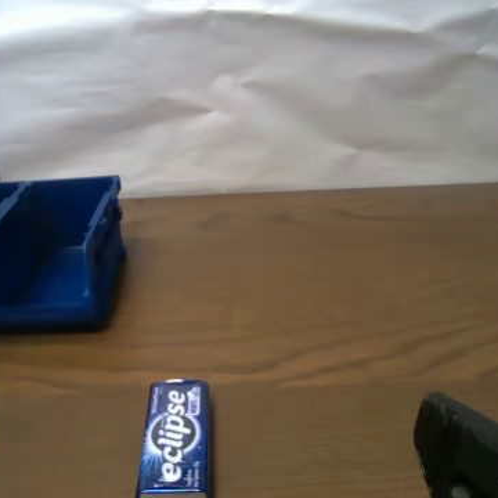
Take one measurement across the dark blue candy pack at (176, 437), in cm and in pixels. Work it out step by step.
Physical size ≈ 3.8 cm
Edge pixels: (144, 437), (210, 439)
Size in pixels = √((210 − 144)² + (439 − 437)²) = 66 px
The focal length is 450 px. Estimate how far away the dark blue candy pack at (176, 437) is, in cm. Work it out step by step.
Depth = focal length × physical size / size in pixels = 450 × 3.8 / 66 = 25.9 cm
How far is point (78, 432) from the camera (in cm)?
29.6
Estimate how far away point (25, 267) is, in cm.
43.4
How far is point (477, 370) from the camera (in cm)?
32.4
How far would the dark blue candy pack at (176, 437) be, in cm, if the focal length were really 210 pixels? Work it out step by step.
Depth = focal length × physical size / size in pixels = 210 × 3.8 / 66 = 12.1 cm
